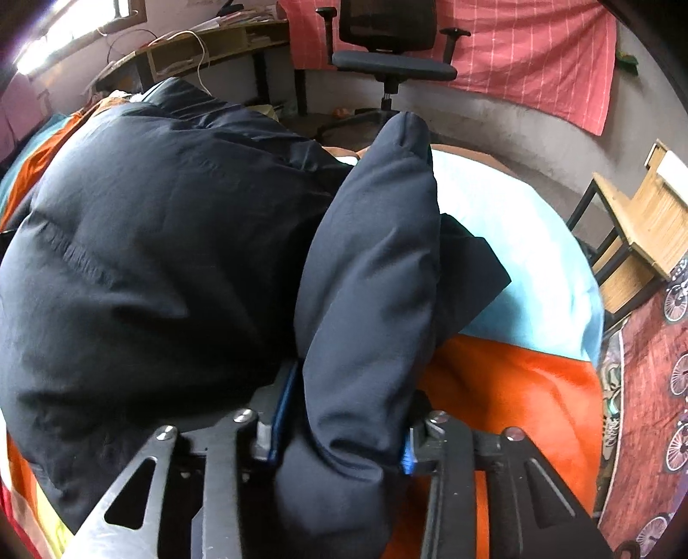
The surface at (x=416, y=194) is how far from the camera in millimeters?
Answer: 84
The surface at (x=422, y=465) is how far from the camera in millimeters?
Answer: 62
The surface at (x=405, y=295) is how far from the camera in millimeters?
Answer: 77
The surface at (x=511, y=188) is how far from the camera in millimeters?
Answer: 196
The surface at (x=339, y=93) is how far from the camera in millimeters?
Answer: 1281
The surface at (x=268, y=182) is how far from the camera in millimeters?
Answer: 115
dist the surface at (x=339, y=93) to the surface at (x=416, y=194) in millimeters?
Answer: 1724
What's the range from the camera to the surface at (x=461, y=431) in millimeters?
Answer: 68
